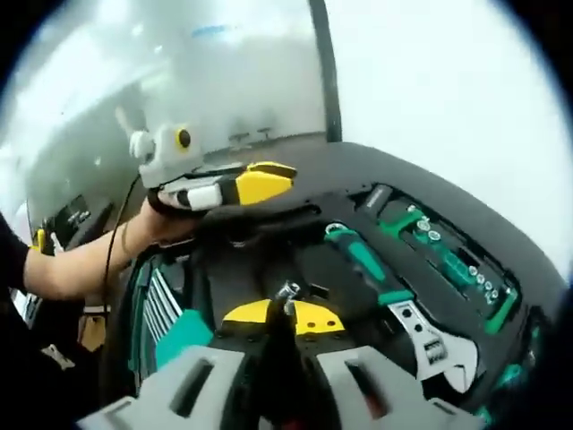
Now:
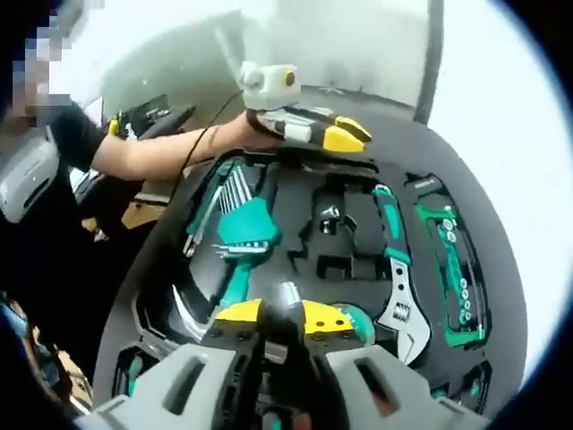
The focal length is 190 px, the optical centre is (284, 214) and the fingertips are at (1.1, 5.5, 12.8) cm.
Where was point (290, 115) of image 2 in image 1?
[193, 180]
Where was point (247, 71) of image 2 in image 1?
[136, 141]
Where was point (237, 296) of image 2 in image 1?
out of view
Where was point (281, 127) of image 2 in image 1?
[185, 198]
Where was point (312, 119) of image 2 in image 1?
[219, 175]
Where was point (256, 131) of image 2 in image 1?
[165, 216]
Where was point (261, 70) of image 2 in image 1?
[153, 138]
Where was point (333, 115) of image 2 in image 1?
[244, 165]
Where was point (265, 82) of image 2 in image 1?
[156, 149]
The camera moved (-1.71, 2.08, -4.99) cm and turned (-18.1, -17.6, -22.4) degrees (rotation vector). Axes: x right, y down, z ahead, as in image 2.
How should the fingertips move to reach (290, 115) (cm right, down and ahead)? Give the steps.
Same point in image 1: (193, 180)
Lens distortion: too large to triangulate
Depth by eye ≈ 23.0 cm
Right of the camera ≈ 0.8 cm
Down from the camera ≈ -13.3 cm
From the fingertips = (right, down, depth) - fingertips = (0.8, -13.3, 23.0) - (1.1, 5.5, 12.8) = (-0.3, -18.8, 10.2) cm
Would the fingertips close on that exact spot? no
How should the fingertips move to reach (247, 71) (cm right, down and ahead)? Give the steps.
Same point in image 1: (136, 141)
Lens distortion: too large to triangulate
Depth by eye ≈ 19.9 cm
Right of the camera ≈ -5.0 cm
Down from the camera ≈ -19.3 cm
From the fingertips = (right, down, depth) - fingertips = (-5.0, -19.3, 19.9) - (1.1, 5.5, 12.8) = (-6.1, -24.8, 7.1) cm
Would the fingertips close on that exact spot? no
